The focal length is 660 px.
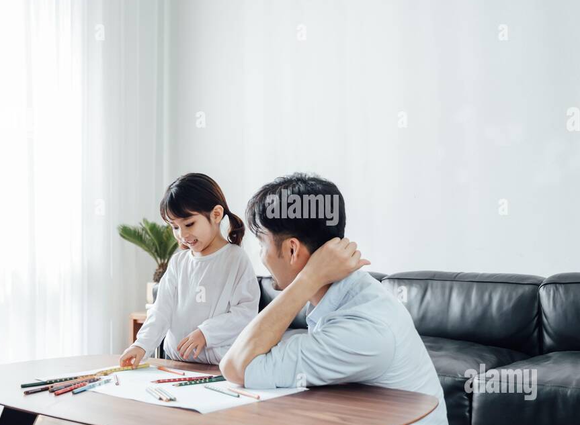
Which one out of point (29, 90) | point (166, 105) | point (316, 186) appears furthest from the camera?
point (166, 105)

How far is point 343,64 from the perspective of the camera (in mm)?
3899

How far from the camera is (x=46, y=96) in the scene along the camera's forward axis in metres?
3.94

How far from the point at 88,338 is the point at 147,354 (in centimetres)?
232

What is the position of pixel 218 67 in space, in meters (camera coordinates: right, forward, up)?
(-0.49, 4.59, 1.00)

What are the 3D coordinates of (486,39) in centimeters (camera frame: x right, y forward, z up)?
(99, 333, 87)

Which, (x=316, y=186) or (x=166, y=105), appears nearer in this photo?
(x=316, y=186)

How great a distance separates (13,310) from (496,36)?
299 centimetres

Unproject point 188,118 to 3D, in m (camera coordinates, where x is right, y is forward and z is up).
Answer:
(-0.73, 4.78, 0.68)

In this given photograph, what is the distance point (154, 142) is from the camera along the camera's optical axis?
4707mm

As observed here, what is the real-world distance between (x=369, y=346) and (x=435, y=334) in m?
1.88

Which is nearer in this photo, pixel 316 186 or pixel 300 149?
pixel 316 186

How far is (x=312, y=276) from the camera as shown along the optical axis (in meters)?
1.33

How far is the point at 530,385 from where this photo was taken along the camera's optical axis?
7.05 ft

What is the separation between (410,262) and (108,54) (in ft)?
7.82

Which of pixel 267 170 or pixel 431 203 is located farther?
pixel 267 170

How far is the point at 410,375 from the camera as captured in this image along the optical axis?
1.29 metres

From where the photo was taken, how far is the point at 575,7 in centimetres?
306

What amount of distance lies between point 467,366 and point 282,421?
1482 mm

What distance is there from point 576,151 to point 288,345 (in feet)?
7.24

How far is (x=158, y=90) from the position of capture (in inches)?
189

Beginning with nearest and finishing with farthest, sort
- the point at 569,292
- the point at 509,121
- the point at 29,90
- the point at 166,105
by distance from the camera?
the point at 569,292
the point at 509,121
the point at 29,90
the point at 166,105

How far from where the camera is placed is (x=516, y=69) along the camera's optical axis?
322 centimetres
